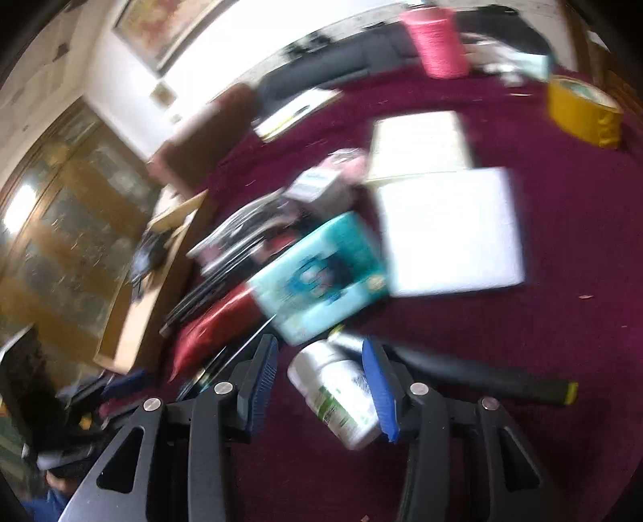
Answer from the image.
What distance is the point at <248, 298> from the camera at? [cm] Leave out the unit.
16.9
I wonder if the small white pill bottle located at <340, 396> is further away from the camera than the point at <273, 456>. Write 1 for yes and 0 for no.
0
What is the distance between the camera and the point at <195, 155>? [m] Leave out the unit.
1.206
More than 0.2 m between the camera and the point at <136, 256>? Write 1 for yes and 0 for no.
1
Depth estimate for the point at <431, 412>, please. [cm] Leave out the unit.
6.1
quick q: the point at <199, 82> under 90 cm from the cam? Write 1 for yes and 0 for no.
0
